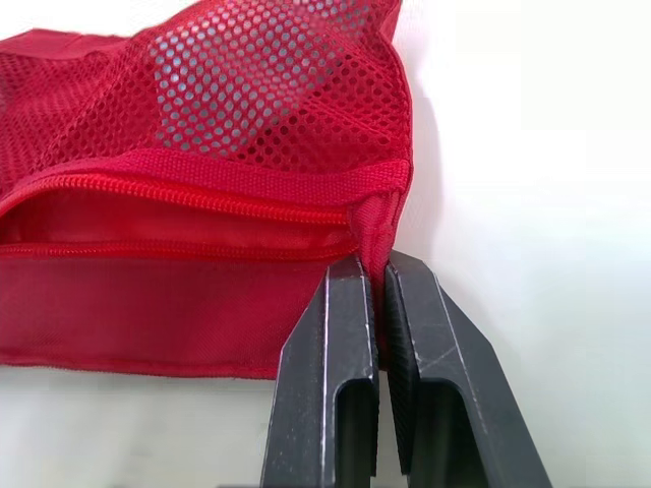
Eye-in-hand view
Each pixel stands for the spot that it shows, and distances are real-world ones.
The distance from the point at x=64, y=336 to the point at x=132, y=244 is 3.1 cm.
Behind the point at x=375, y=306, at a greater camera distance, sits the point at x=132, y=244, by 3.0 cm.
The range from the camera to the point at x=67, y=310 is 11.0 cm.
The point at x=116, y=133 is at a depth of 12.3 cm.
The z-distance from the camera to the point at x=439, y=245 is 11.2 cm.
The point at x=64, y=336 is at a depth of 10.8 cm.
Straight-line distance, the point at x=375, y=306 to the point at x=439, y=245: 3.9 cm.
